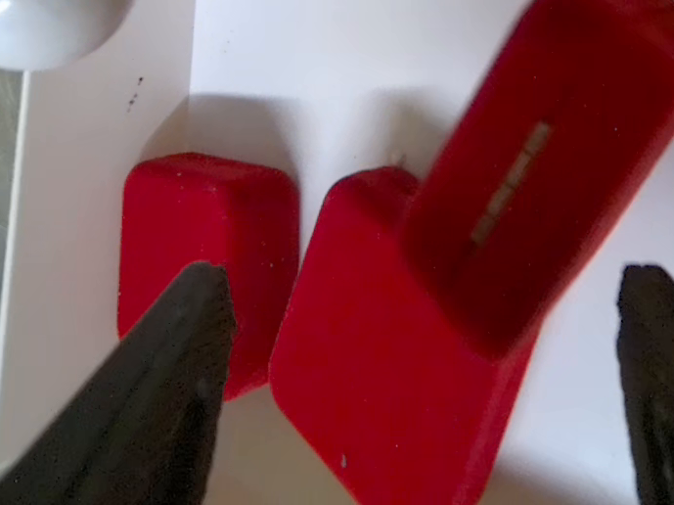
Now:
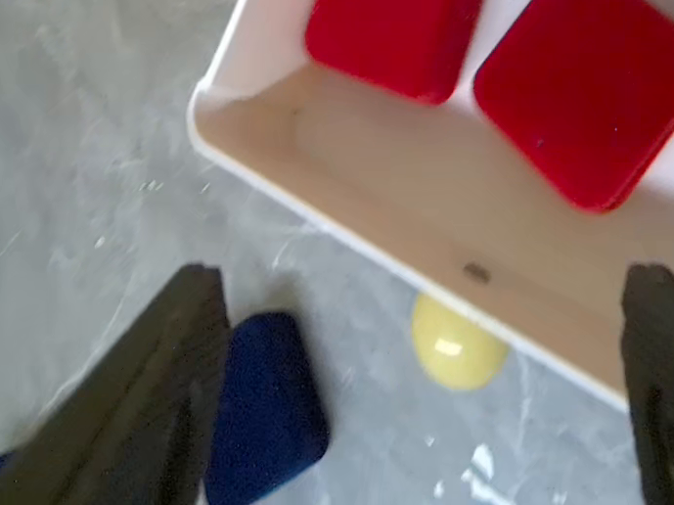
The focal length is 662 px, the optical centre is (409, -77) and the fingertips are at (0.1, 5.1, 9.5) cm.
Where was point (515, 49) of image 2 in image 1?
[299, 330]
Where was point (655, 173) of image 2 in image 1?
[509, 449]
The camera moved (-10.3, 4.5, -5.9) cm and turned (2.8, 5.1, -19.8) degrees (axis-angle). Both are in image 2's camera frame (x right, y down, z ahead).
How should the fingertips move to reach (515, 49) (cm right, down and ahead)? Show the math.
Match in image 1: (299, 330)
Lens distortion: small
Without the rotation = (299, 330) rotated by (-2.8, -5.1, 19.8) degrees = (88, 312)
Shift in x = 88 − 515 = -427 px
Pixels from centre = 88 − 409 = -321 px
Depth = (focal length × move right − pixels from centre × move ahead) ÷ shift = (662 × (-10.3) − (-321) × (-5.9)) ÷ (-427) = (-6818.6 − 1893.9) ÷ (-427) = -8712.5 ÷ (-427) = 20.4 cm
Right of the camera ≈ 3.3 cm
Down from the camera ≈ 3.6 cm
Offset = (right, down, depth) − fingertips = (3.3, 3.6, 20.4) − (0.1, 5.1, 9.5) = (3.2, -1.5, 10.9) cm
Between the fingers? no
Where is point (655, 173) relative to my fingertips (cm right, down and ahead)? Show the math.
Match in image 1: (509, 449)
Lens distortion: small
Without the rotation = (509, 449) rotated by (-2.8, -5.1, 19.8) degrees = (256, 498)
Shift in x = 256 − 655 = -399 px
Pixels from centre = 256 − 409 = -153 px
Depth = (focal length × move right − pixels from centre × move ahead) ÷ shift = (662 × (-10.3) − (-153) × (-5.9)) ÷ (-399) = (-6818.6 − 902.7) ÷ (-399) = -7721.3 ÷ (-399) = 19.4 cm
Right of the camera ≈ 7.2 cm
Down from the camera ≈ 6.8 cm
Offset = (right, down, depth) − fingertips = (7.2, 6.8, 19.4) − (0.1, 5.1, 9.5) = (7.1, 1.7, 9.9) cm
Between the fingers? no
